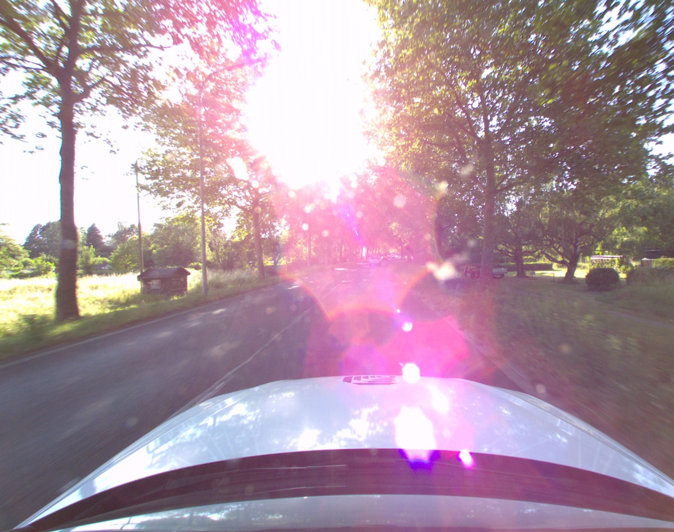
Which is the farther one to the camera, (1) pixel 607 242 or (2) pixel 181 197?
(1) pixel 607 242

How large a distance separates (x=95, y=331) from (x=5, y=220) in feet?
173

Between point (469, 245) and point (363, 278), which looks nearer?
point (363, 278)

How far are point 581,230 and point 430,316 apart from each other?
76.1 feet

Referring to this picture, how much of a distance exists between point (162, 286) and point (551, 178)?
954 inches

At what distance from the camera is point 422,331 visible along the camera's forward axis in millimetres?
6523

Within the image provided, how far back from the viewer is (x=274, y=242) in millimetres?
52985

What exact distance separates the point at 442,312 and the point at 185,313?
7363mm

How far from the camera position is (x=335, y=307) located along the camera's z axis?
9.97 m

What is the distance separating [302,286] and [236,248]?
3807cm

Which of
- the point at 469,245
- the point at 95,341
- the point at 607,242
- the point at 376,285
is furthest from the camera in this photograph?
the point at 469,245

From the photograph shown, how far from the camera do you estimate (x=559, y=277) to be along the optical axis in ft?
101

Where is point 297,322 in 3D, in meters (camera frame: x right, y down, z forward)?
(-0.91, 1.34, 7.97)

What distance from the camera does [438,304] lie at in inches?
369

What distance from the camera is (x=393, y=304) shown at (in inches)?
400

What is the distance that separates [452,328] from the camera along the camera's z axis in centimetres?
662

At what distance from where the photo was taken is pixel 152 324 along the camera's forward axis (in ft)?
26.8

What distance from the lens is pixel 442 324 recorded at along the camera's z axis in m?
7.03

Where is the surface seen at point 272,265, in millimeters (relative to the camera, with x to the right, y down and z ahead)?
(-10372, -73, 54439)

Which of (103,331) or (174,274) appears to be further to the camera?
(174,274)

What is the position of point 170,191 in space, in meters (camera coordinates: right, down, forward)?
(-9.87, -4.42, 20.12)

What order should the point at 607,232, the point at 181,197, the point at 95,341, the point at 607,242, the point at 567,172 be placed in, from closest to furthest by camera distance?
the point at 95,341 → the point at 567,172 → the point at 181,197 → the point at 607,232 → the point at 607,242

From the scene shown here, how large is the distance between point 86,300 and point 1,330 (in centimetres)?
1157
